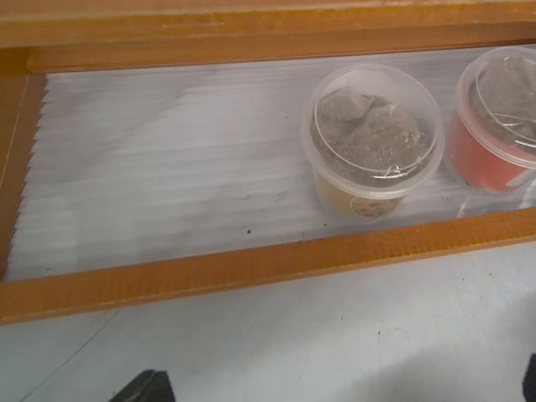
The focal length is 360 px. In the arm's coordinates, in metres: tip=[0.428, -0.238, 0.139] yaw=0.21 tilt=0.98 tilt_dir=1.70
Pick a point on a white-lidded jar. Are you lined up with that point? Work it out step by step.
White-lidded jar: pixel (371, 115)
Spot straight below the gripper: (298, 384)
Error right in the image ≈ 0.033 m
Error up in the image ≈ 0.121 m
Image right, in the arm's axes = (cos(yaw), sin(yaw)) = (cos(0.21), sin(0.21)) = (0.978, 0.208)
Image up, in the arm's axes = (-sin(yaw), cos(yaw)) = (-0.208, 0.978)
Move = error right × image right + error up × image up = 0.033 × (0.978, 0.208) + 0.121 × (-0.208, 0.978) = (0.007, 0.125) m
New position = tip + move = (0.428, -0.238) + (0.007, 0.125) = (0.435, -0.113) m
Length of the move = √(0.007² + 0.125²) = 0.125 m
Lined up (within 0.02 m)? 0.125 ≥ 0.02, so no
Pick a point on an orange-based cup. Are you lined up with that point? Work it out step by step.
Orange-based cup: pixel (523, 120)
Spot straight below the gripper: (298, 384)
Error right in the image ≈ 0.118 m
Error up in the image ≈ 0.121 m
Image right, in the arm's axes = (cos(yaw), sin(yaw)) = (cos(0.21), sin(0.21)) = (0.978, 0.208)
Image up, in the arm's axes = (-sin(yaw), cos(yaw)) = (-0.208, 0.978)
Move = error right × image right + error up × image up = 0.118 × (0.978, 0.208) + 0.121 × (-0.208, 0.978) = (0.090, 0.143) m
New position = tip + move = (0.428, -0.238) + (0.090, 0.143) = (0.518, -0.095) m
Length of the move = √(0.090² + 0.143²) = 0.169 m
Lined up (within 0.02 m)? 0.169 ≥ 0.02, so no
